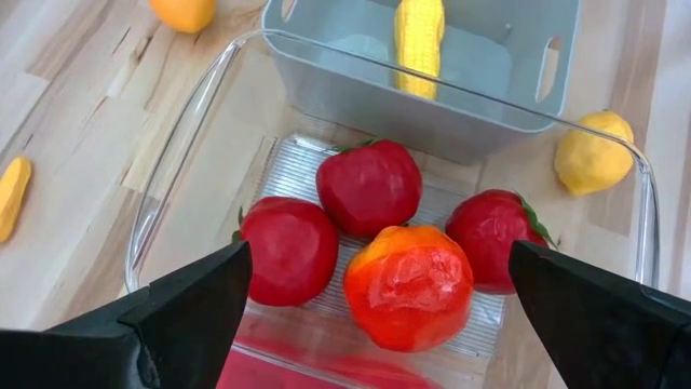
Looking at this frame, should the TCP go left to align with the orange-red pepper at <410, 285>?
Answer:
Nope
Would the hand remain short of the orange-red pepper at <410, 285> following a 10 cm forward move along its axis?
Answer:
Nope
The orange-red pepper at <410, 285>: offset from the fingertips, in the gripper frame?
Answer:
Right 2.2 cm, down 5.0 cm, forward 6.0 cm
